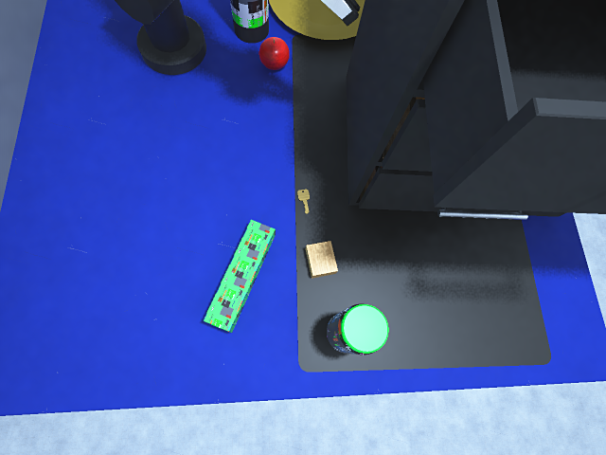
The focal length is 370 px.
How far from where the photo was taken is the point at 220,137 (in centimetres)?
72.1

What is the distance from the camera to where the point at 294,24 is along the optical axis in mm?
798

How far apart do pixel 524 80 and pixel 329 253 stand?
14.51 inches

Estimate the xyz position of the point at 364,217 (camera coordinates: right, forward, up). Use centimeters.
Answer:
(11.5, 68.6, 1.9)

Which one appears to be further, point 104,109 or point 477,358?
point 104,109

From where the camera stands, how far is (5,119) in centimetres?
66.6

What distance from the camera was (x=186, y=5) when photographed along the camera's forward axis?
2.685 feet

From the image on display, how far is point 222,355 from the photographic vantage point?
59.8 cm

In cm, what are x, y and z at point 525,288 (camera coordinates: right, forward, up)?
(40.4, 66.3, -11.1)

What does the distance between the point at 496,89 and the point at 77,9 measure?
0.914 m

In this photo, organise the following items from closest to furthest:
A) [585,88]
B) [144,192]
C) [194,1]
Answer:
[585,88] → [144,192] → [194,1]

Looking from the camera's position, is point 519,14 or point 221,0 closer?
point 519,14

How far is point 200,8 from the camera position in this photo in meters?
0.818

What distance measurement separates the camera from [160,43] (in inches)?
28.04

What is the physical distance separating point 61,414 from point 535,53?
153.5 centimetres

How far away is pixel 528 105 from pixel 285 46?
62.6cm

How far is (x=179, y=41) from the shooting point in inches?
28.36
